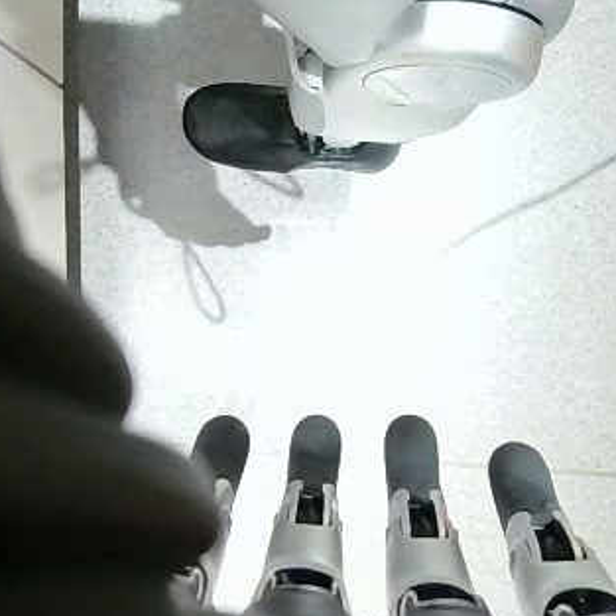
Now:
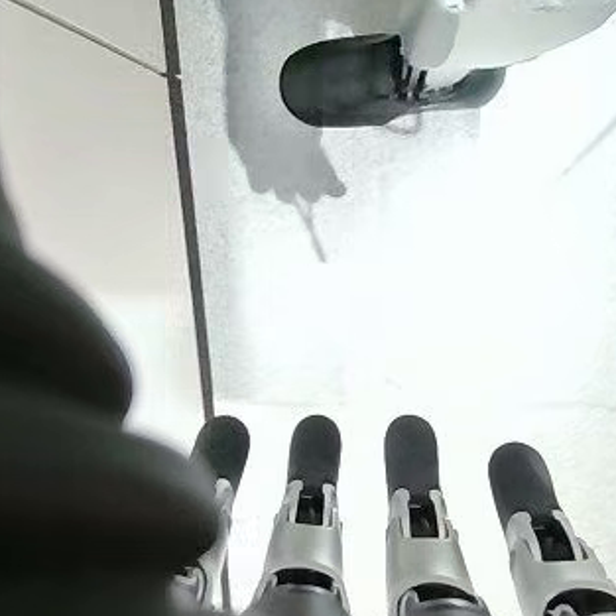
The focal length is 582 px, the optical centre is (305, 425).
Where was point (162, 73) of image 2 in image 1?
[58, 84]
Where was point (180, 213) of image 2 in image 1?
[64, 229]
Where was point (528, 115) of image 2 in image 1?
[418, 186]
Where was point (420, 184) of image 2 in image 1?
[316, 236]
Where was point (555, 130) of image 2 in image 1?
[442, 204]
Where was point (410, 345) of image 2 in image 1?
[299, 392]
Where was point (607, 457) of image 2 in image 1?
[477, 514]
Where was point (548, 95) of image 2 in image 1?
[436, 171]
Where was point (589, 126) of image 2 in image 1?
[471, 205]
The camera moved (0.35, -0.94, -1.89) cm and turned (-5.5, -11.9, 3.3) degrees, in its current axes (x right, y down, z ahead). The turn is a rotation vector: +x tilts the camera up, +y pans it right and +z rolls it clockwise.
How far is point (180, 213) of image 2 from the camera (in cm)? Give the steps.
In image 1: (64, 229)
Lens distortion: small
Corrected for the turn = (64, 229) rotated by (5.5, 11.9, -3.3) degrees = (178, 190)
Disparity in y = 190 - 213 = -23 px
Pixels from centre = 190 - 425 = -235 px
Depth = (focal length * move down - pixels from centre * move ahead) / disparity = (582 * (-0.94) - (-235) * (-1.89)) / (-23) = (-547.08 - 444.15) / (-23) = -991.23 / (-23) = 43.1 cm
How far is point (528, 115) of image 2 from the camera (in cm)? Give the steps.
In image 1: (418, 186)
Lens distortion: small
Corrected for the turn = (418, 186) rotated by (5.5, 11.9, -3.3) degrees = (542, 89)
Disparity in y = 89 - 115 = -26 px
Pixels from centre = 89 - 425 = -336 px
Depth = (focal length * move down - pixels from centre * move ahead) / disparity = (582 * (-0.94) - (-336) * (-1.89)) / (-26) = (-547.08 - 635.04) / (-26) = -1182.12 / (-26) = 45.5 cm
